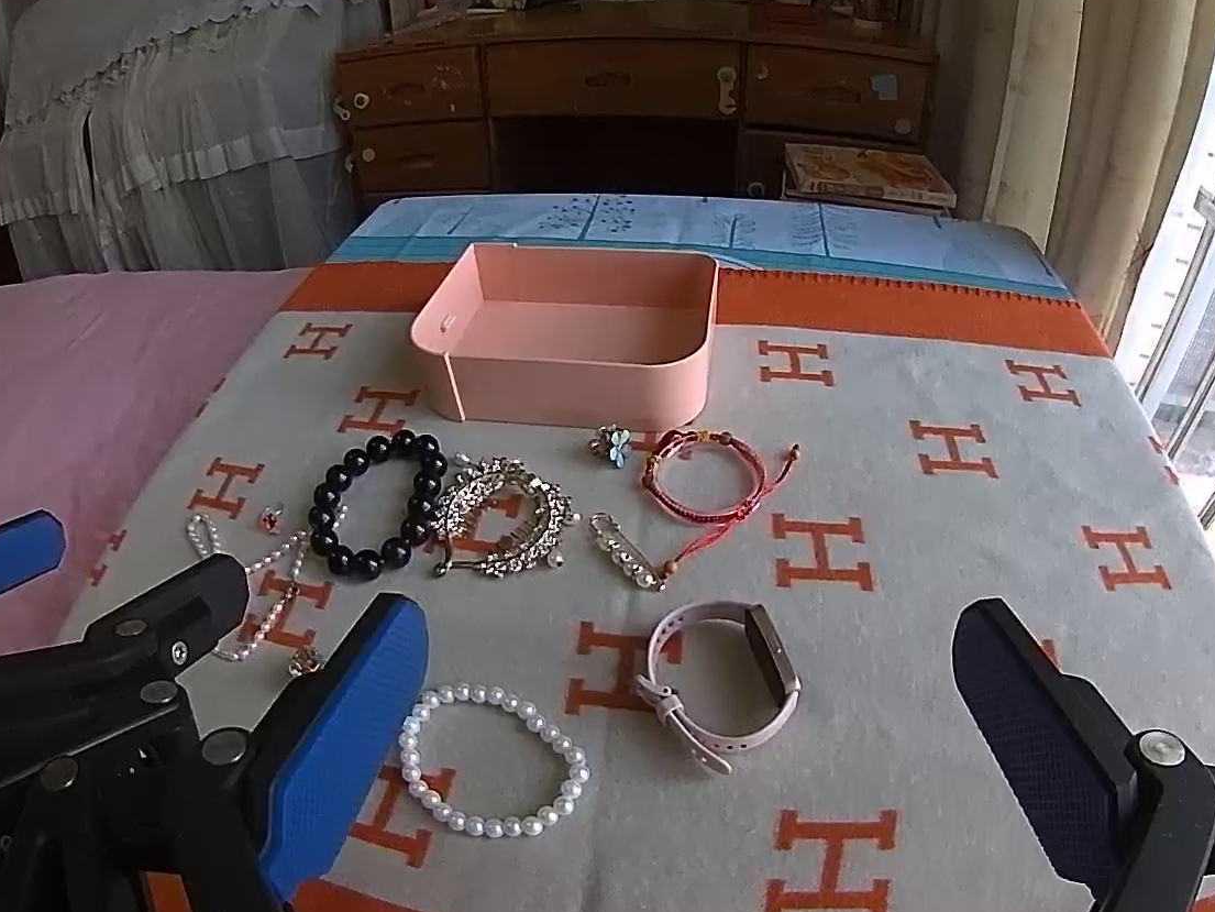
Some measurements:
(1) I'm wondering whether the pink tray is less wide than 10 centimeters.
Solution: No.
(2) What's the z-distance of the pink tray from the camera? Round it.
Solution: 45 centimeters.
